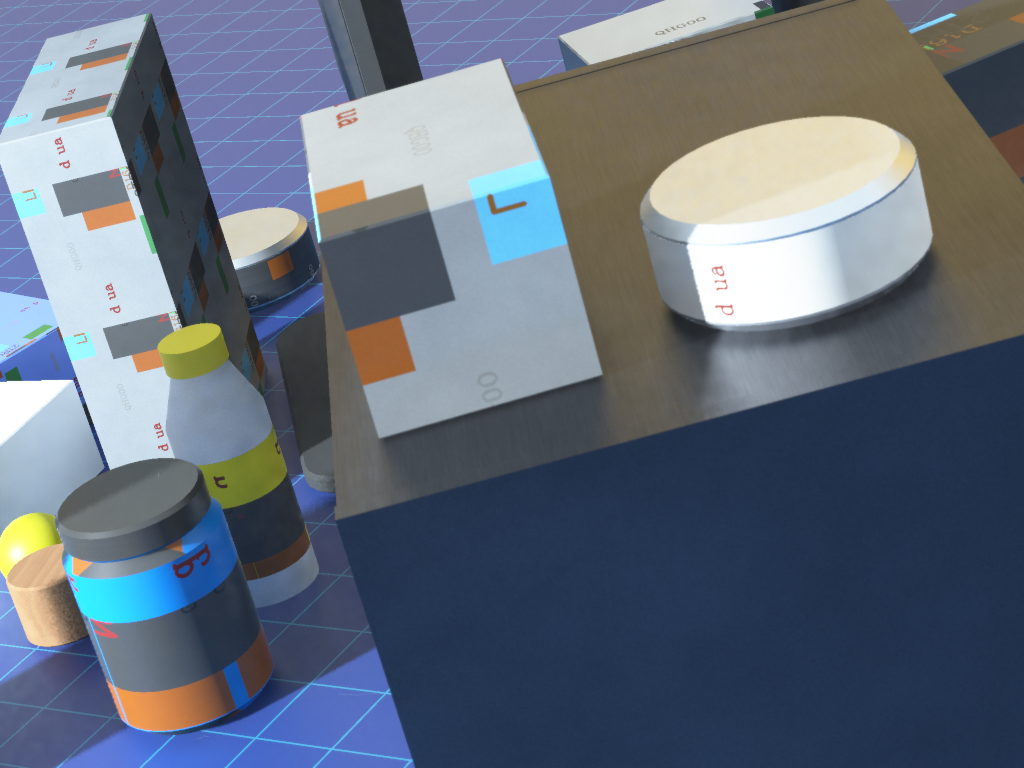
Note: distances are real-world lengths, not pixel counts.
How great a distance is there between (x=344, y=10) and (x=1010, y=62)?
0.269 m

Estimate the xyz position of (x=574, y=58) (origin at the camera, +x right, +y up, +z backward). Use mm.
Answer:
(31, 163, -1368)

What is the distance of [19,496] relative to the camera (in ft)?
4.603

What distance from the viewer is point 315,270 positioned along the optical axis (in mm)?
1630

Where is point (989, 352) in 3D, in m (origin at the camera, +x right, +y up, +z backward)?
(0.133, 0.009, -0.766)

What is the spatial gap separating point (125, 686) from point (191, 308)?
249 millimetres

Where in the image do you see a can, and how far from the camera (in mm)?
[787, 223], 791 mm

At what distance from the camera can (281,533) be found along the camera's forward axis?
1.273 meters

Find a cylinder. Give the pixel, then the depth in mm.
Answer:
(46, 599), 1287 mm

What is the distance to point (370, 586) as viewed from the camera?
779mm

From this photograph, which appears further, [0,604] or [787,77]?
[0,604]

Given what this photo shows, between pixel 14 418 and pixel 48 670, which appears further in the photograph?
pixel 14 418

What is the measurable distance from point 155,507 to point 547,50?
2.679 ft

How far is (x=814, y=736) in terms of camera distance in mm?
812

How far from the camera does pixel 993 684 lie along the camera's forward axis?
31.91 inches

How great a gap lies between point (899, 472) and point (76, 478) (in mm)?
748

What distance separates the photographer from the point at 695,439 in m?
0.769

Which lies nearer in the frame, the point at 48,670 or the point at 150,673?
the point at 150,673

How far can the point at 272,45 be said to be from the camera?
6.833ft
